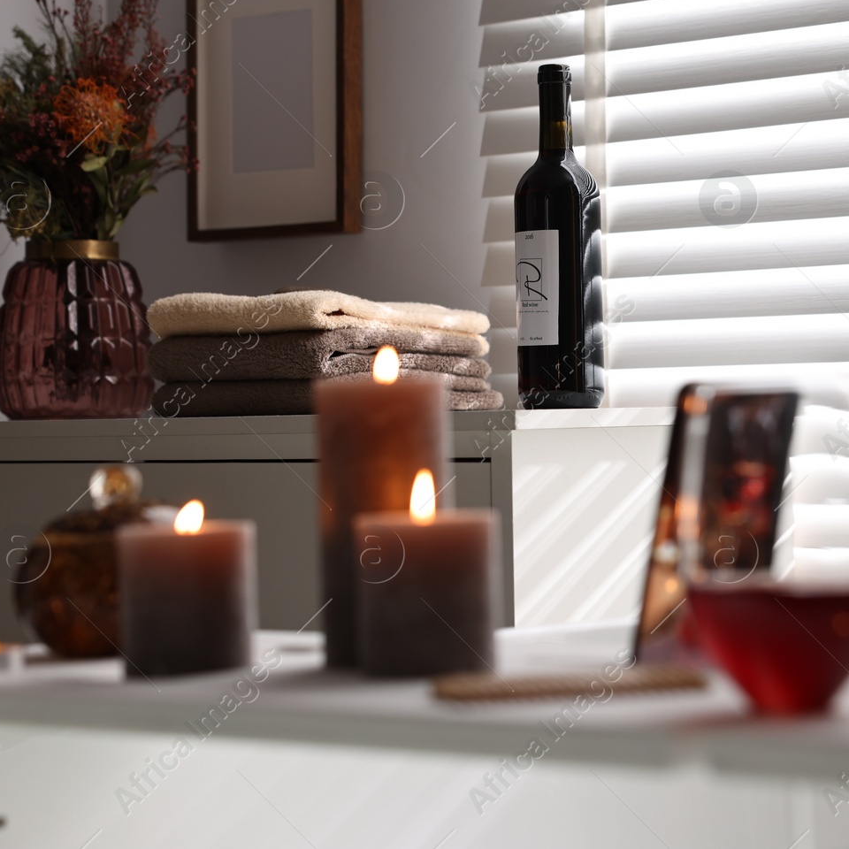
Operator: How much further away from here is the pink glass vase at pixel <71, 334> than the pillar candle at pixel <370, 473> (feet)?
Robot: roughly 3.7 feet
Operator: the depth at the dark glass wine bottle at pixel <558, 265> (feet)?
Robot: roughly 6.5 feet
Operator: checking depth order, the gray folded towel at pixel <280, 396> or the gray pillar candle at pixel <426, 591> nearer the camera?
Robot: the gray pillar candle
